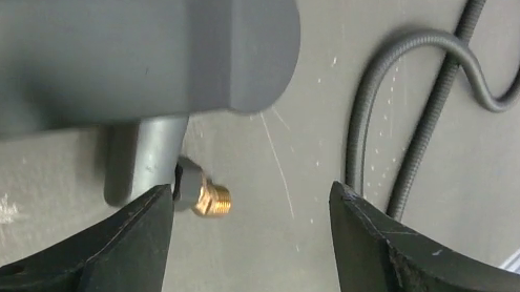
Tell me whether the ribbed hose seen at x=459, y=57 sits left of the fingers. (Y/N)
N.
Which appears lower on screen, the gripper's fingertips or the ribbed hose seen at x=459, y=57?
The gripper's fingertips.
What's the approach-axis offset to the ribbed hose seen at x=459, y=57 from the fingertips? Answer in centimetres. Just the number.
22.1
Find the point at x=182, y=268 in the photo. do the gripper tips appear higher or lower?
Higher.
